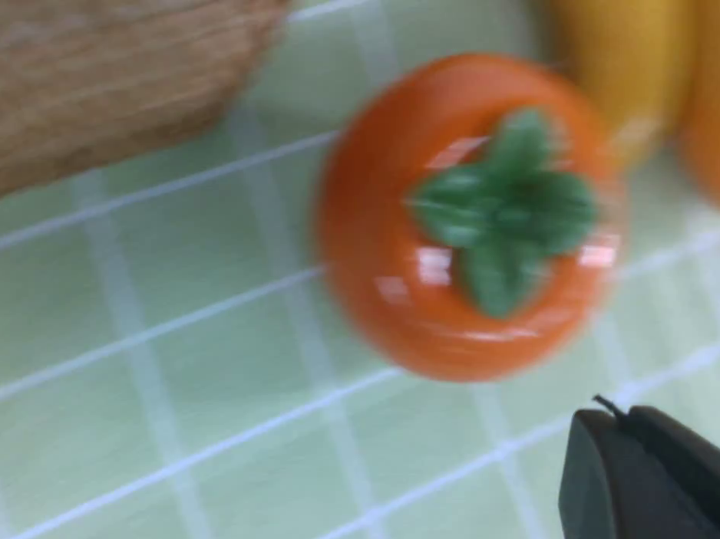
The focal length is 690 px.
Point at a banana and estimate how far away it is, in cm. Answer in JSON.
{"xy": [626, 37], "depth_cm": 20.9}
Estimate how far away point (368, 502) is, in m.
0.220
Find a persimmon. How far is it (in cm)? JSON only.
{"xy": [473, 198], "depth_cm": 15.3}
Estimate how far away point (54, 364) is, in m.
0.204
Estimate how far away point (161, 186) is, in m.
0.218
